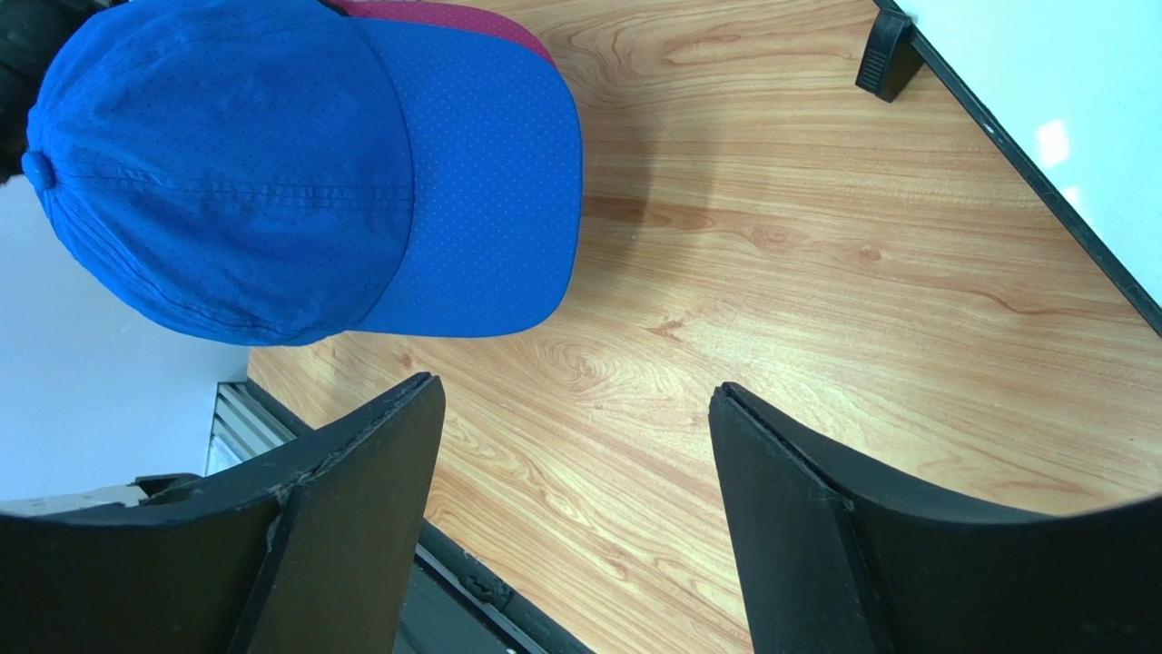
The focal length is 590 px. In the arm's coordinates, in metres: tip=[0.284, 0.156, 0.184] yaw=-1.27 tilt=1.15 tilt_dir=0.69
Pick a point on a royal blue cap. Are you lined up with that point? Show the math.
Royal blue cap: pixel (304, 164)
Going straight down, the gripper lands at: (808, 392)
Error right in the picture: about -0.146 m
Error up in the picture: about 0.099 m
Picture right, in the arm's axes = (cos(yaw), sin(yaw)) = (cos(-1.27), sin(-1.27)) = (0.296, -0.955)
Picture up, in the arm's axes = (-sin(yaw), cos(yaw)) = (0.955, 0.296)
Move = error right * picture right + error up * picture up = -0.146 * (0.296, -0.955) + 0.099 * (0.955, 0.296) = (0.051, 0.169) m
Target = tip + move = (0.284, 0.156) + (0.051, 0.169) = (0.335, 0.325) m
Distance to move = sqrt(0.051^2 + 0.169^2) = 0.177 m
Lined up (within 0.02 m)? 0.177 >= 0.02, so no
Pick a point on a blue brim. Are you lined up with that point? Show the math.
Blue brim: pixel (477, 284)
Going straight down, the gripper lands at: (808, 392)
Error right in the picture: about -0.132 m
Error up in the picture: about 0.057 m
Picture right, in the arm's axes = (cos(yaw), sin(yaw)) = (cos(-1.27), sin(-1.27)) = (0.296, -0.955)
Picture up, in the arm's axes = (-sin(yaw), cos(yaw)) = (0.955, 0.296)
Move = error right * picture right + error up * picture up = -0.132 * (0.296, -0.955) + 0.057 * (0.955, 0.296) = (0.015, 0.143) m
Target = tip + move = (0.284, 0.156) + (0.015, 0.143) = (0.299, 0.299) m
Distance to move = sqrt(0.015^2 + 0.143^2) = 0.144 m
Lined up (within 0.02 m)? 0.144 >= 0.02, so no
